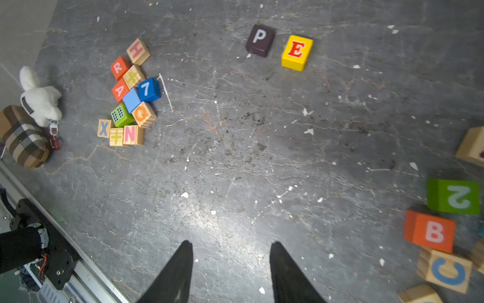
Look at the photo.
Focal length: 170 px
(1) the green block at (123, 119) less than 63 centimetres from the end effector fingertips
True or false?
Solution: True.
